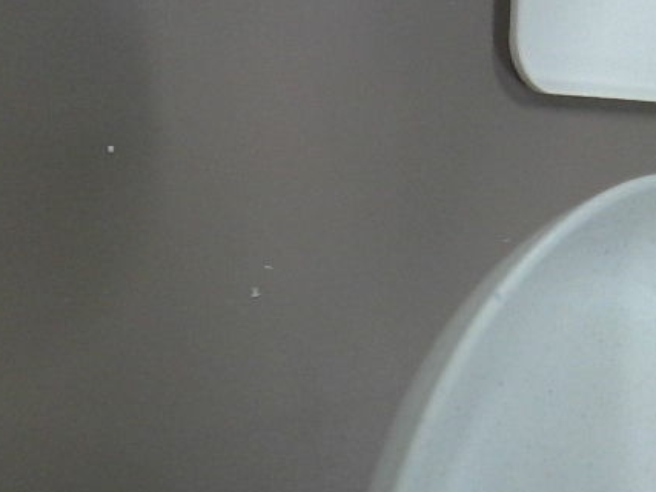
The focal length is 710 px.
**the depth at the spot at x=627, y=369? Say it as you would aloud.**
twenty-one centimetres

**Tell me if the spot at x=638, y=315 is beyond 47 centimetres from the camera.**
no

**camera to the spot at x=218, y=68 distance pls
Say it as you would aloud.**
thirty-six centimetres

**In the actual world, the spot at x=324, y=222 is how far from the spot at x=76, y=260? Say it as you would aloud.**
fourteen centimetres

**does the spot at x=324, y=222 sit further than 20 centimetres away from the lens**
yes

